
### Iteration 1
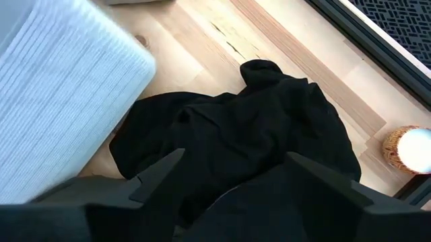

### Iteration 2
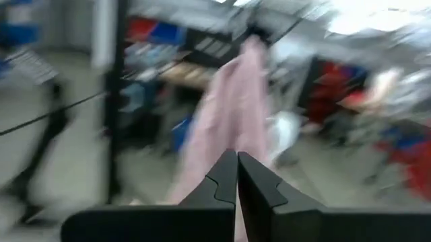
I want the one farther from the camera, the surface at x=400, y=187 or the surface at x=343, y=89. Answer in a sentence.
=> Depth comparison of the surface at x=400, y=187 and the surface at x=343, y=89: the farther is the surface at x=343, y=89.
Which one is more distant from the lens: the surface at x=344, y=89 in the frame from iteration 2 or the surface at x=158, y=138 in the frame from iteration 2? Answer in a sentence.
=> Of the pair the surface at x=344, y=89 in the frame from iteration 2 and the surface at x=158, y=138 in the frame from iteration 2, the one farther out is the surface at x=344, y=89 in the frame from iteration 2.
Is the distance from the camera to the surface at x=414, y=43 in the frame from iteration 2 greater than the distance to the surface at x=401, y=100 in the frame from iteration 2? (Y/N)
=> Y
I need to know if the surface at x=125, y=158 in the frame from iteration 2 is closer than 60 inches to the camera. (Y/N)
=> N
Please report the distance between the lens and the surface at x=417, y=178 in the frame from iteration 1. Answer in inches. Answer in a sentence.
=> Seen from the camera, the surface at x=417, y=178 in the frame from iteration 1 lies at a depth of 11.5 inches.
